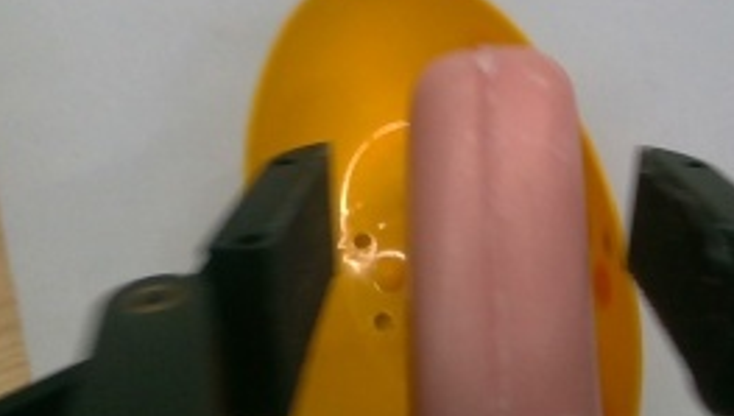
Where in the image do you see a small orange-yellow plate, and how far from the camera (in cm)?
(330, 82), 14.5 cm
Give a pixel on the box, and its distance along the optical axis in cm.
not in view
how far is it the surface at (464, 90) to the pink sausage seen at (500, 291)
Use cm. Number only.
3.4
